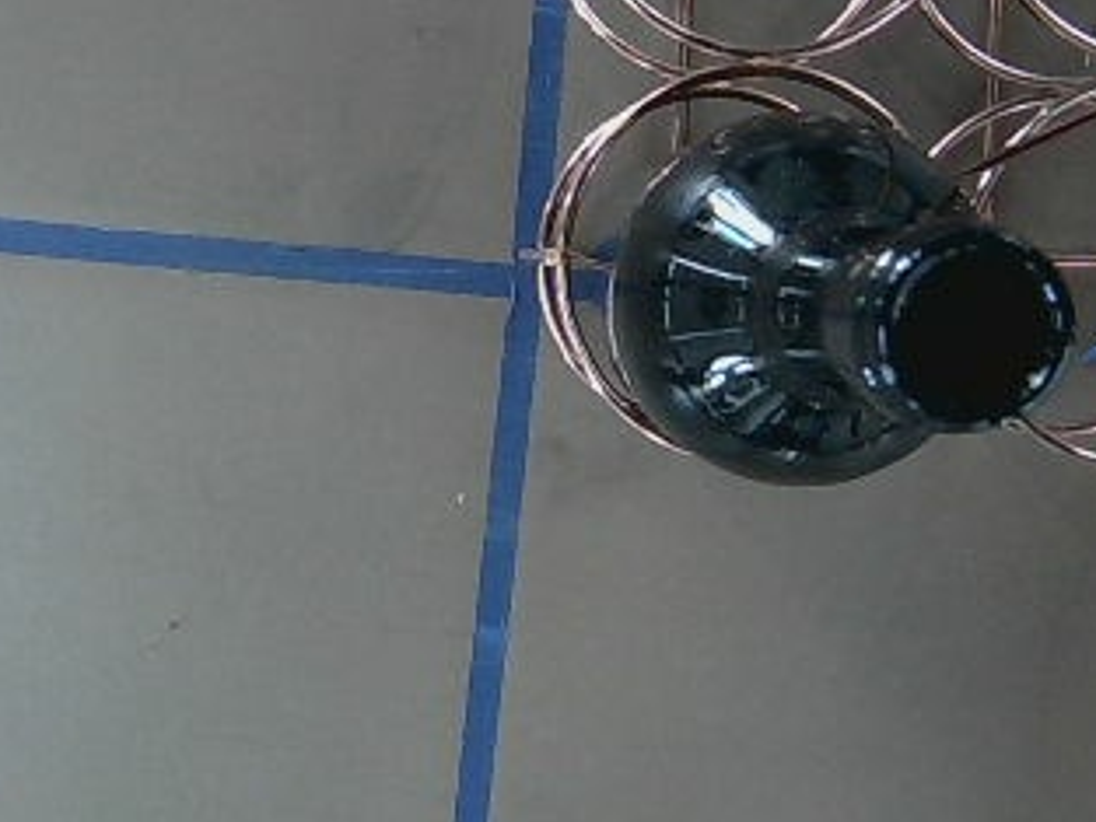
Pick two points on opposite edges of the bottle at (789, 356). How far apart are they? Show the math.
True size ≈ 6.7 cm
Edge pixels: (707, 456), (940, 176)
Size in the image = √((940 - 707)² + (456 - 176)²) = 364 px
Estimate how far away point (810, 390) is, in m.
0.281
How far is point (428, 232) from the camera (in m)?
0.463
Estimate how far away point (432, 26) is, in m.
0.458
